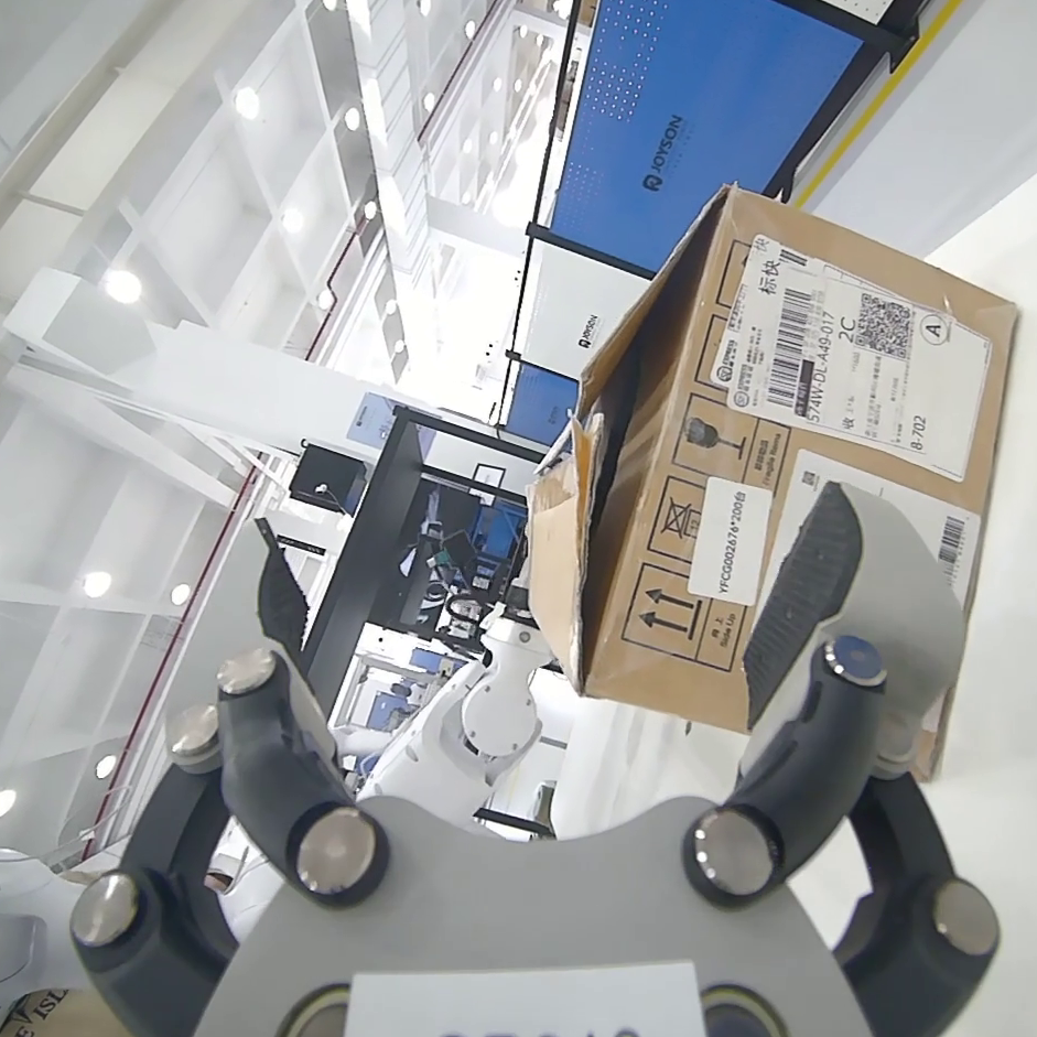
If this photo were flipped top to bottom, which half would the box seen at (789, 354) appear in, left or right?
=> right
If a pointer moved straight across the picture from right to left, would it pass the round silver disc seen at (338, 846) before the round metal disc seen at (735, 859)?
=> no
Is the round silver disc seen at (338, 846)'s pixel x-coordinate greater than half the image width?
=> no
